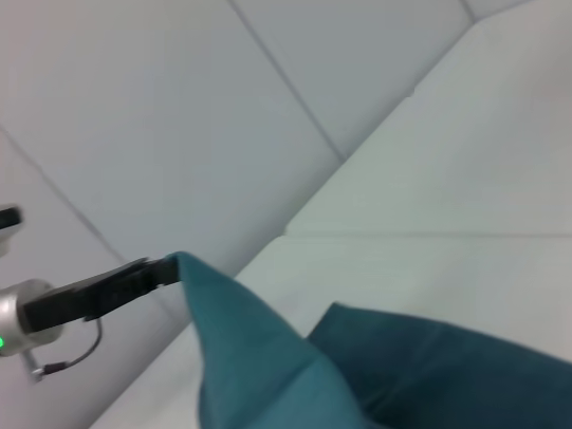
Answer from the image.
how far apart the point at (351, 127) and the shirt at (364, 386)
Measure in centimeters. ~62.9 centimeters
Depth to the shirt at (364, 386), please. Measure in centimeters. ~54.3 centimeters
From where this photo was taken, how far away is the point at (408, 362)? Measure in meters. ~0.520 meters
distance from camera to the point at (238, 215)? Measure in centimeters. ~100.9 centimeters
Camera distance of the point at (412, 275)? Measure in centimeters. ~65.7 centimeters
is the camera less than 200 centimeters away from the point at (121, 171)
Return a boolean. true
